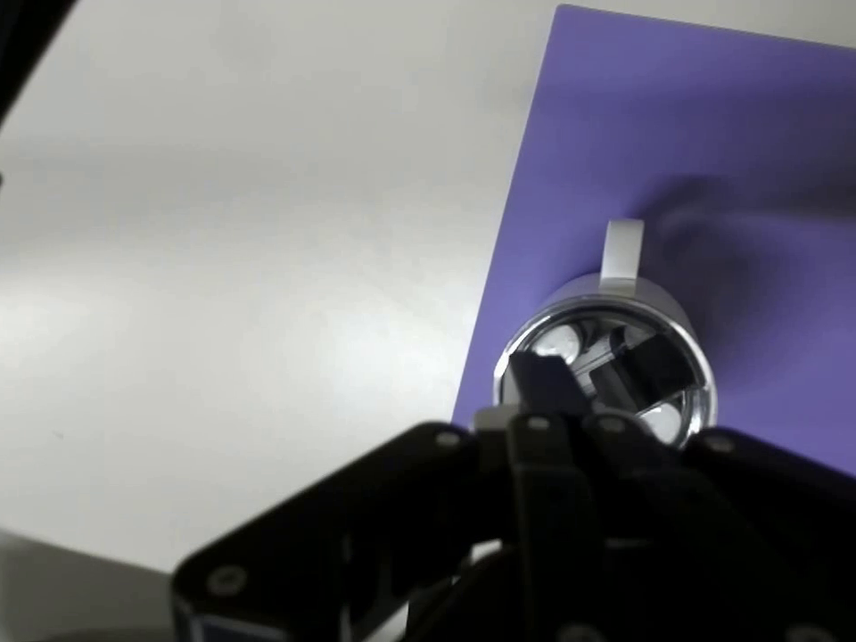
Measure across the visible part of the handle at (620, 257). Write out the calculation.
Physical size: about 3.1 cm
Edge pixels: (615, 292), (626, 219)
Size in pixels = sqrt((626 - 615)^2 + (292 - 219)^2) = 74 px
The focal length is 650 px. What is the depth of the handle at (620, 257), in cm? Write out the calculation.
Depth = focal length * physical size / size in pixels = 650 * 3.1 / 74 = 27.2 cm
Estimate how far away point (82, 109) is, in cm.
43.3
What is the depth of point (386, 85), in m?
0.37
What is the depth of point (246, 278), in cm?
41.8
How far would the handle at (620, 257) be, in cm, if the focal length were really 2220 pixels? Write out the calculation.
Depth = focal length * physical size / size in pixels = 2220 * 3.1 / 74 = 93.0 cm
